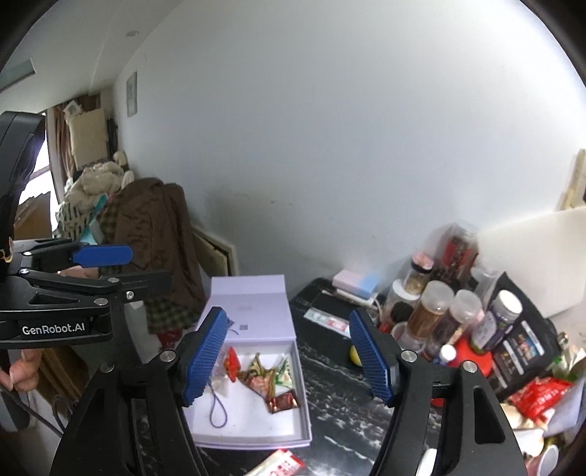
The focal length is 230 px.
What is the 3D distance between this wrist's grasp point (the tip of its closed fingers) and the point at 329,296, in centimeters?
50.9

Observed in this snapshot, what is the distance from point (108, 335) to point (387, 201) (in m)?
0.538

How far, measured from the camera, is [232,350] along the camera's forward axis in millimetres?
404

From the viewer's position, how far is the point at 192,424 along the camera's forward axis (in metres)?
0.298

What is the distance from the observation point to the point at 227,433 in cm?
29.9

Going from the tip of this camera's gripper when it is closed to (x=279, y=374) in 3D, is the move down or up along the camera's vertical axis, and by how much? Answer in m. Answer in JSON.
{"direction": "down", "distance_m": 0.210}

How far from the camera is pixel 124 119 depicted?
1.445 metres

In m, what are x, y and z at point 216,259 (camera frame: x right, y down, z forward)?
(-0.353, 0.047, 1.059)

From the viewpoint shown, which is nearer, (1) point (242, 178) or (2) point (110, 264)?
(2) point (110, 264)

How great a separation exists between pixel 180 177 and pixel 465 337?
132.0cm

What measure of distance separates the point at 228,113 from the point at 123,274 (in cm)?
76.7

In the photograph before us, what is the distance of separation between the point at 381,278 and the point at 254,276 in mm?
361

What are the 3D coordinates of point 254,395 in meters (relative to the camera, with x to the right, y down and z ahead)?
(-0.068, 0.286, 0.373)

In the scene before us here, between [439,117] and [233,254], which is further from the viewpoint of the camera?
[233,254]

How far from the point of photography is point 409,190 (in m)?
0.438

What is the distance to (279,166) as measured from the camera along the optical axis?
0.641 metres

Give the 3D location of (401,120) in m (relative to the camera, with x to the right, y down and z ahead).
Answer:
(0.239, -0.275, 0.378)

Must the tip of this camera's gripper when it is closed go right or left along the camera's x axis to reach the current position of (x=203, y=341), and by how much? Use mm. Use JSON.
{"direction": "left", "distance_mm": 37}

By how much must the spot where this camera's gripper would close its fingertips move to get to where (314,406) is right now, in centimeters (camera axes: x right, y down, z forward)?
(4.8, 26.7, 23.1)

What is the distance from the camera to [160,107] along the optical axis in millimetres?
946

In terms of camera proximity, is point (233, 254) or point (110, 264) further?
point (233, 254)

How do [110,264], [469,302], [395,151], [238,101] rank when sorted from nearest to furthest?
1. [110,264]
2. [469,302]
3. [395,151]
4. [238,101]

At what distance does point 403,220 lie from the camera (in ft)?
1.564

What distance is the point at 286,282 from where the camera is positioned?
0.842 meters

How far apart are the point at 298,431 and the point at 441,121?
657 millimetres

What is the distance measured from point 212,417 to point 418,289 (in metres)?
0.525

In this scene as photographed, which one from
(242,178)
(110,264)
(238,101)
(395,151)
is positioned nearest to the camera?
(110,264)
